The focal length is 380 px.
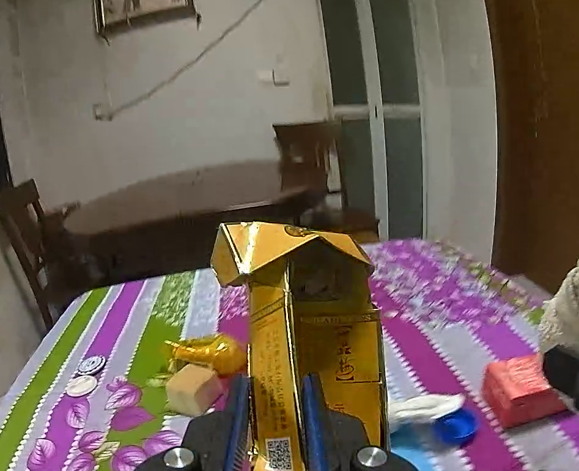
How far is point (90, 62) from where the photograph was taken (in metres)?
1.840

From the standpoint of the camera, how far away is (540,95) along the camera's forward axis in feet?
5.373

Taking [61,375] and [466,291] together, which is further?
[466,291]

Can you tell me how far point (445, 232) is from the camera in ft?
8.416

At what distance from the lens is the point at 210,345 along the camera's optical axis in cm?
37.7

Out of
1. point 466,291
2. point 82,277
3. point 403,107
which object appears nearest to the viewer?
point 466,291

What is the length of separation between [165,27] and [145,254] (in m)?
1.535

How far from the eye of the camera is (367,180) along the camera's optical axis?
2457mm

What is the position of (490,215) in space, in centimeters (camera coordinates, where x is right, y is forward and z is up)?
(121.1, 203.9, 16.0)

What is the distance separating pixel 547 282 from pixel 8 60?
348.2 cm

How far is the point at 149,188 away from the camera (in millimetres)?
1709

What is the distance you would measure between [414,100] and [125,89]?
181.5cm

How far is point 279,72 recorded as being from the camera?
6.869 feet

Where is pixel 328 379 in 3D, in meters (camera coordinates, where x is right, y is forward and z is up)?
(0.013, 0.118, -0.048)

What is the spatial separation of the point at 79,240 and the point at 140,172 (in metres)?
1.140

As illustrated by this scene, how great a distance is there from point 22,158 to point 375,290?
2250mm

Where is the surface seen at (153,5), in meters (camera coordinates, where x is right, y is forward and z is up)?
(-0.763, 1.797, 1.390)

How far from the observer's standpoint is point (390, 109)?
233.1 cm

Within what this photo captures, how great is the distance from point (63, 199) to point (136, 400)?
84.14 inches

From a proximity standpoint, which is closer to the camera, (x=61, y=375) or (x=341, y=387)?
(x=341, y=387)

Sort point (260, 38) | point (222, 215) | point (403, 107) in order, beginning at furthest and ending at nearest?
point (403, 107) → point (260, 38) → point (222, 215)

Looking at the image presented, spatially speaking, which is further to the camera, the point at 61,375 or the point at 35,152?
the point at 35,152

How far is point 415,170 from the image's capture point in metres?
2.477
